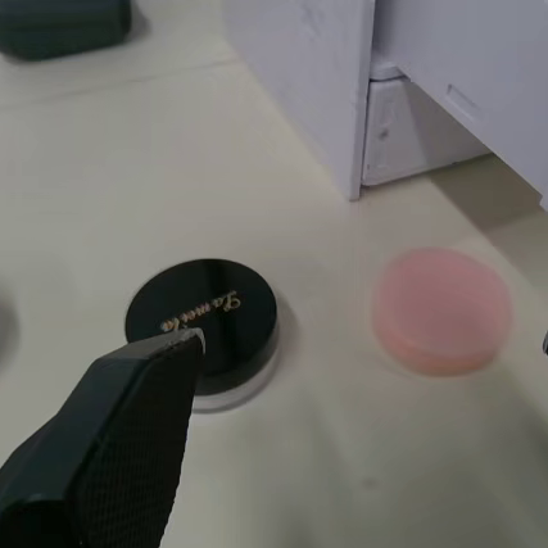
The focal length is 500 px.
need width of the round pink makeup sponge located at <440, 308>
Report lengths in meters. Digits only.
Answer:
0.059
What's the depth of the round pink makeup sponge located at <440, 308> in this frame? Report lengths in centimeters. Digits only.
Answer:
21.2
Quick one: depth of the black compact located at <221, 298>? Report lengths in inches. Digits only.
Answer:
7.3
